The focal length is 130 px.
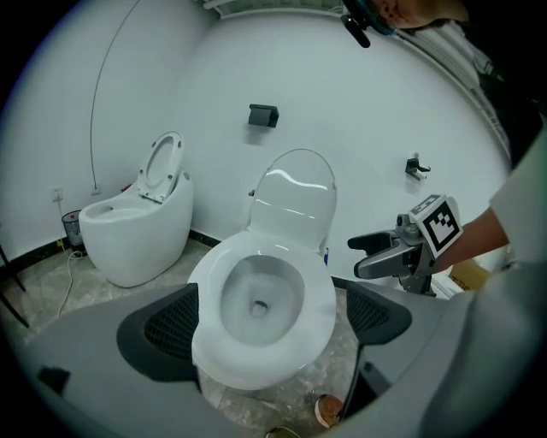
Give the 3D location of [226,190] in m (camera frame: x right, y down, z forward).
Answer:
(-0.367, -0.219, 0.918)

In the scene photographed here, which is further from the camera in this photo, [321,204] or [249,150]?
[249,150]

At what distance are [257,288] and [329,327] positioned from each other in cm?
36.9

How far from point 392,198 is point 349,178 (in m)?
0.365

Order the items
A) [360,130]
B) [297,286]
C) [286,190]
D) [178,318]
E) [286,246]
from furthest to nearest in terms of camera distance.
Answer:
[360,130]
[286,190]
[286,246]
[297,286]
[178,318]

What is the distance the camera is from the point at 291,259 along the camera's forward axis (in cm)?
44.6

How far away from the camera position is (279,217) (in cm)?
55.2

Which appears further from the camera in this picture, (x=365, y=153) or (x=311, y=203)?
(x=365, y=153)

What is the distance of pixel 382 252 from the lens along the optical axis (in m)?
0.145

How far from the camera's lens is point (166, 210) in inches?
20.68

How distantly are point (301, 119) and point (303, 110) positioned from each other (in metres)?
0.069

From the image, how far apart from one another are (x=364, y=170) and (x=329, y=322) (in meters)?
0.882

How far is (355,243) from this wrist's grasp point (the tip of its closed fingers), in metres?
0.235

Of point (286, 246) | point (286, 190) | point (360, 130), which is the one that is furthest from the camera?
point (360, 130)

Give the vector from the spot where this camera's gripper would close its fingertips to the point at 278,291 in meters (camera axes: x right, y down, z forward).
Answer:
(0.001, 0.251, 0.395)

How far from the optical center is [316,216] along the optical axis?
52.7 cm

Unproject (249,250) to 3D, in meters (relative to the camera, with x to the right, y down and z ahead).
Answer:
(-0.091, 0.104, 0.425)

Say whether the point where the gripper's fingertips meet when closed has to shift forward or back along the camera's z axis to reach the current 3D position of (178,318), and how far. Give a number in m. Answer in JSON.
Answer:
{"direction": "back", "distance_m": 0.041}

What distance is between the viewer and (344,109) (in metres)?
0.649

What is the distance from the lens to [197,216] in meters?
1.021

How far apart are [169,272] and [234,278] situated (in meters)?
0.602

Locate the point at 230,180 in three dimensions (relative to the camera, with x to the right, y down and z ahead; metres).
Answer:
(-0.335, -0.284, 0.896)

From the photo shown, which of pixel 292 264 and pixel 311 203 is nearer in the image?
pixel 292 264

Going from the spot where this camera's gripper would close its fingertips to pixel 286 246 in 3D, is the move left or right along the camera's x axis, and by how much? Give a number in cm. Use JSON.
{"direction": "right", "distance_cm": 3.3}

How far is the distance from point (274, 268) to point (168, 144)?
0.906 m

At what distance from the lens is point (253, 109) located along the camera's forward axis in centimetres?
65.6

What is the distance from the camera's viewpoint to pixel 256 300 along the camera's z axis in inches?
20.20
